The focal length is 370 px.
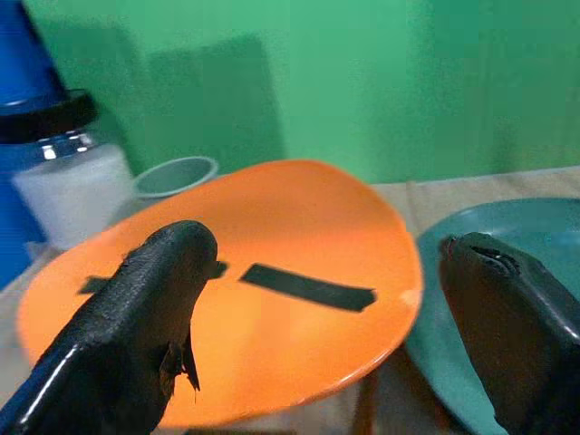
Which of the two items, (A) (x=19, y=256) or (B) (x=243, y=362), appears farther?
(A) (x=19, y=256)

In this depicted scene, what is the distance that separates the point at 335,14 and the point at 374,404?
0.320m

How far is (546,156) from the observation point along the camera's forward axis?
0.398 meters

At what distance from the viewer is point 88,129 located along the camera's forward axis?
35.8 cm

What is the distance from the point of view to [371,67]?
360 mm

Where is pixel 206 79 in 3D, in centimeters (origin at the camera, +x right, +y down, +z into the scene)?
(-8.9, -14.2, 37.4)

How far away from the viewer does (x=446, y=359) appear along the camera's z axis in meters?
0.202

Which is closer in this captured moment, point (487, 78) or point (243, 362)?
point (243, 362)

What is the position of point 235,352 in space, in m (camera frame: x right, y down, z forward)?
(-0.028, 0.063, 0.176)

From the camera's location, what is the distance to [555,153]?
0.395 metres

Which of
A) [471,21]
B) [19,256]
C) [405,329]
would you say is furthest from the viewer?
[19,256]

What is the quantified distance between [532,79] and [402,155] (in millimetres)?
139

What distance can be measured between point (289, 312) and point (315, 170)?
0.467 feet

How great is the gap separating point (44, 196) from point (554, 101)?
504mm

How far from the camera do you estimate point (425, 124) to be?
0.385 metres

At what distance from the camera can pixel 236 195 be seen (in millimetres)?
303

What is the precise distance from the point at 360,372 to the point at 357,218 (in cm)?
12.5

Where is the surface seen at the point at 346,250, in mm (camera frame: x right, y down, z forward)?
(32, 19, 225)

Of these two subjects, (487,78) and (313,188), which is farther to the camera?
(487,78)

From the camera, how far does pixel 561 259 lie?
0.267m

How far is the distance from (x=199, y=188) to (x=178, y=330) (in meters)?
0.246

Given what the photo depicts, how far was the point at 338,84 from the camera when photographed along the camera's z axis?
371 millimetres

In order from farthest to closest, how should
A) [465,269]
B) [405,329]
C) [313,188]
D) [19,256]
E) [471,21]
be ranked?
[19,256] → [471,21] → [313,188] → [405,329] → [465,269]
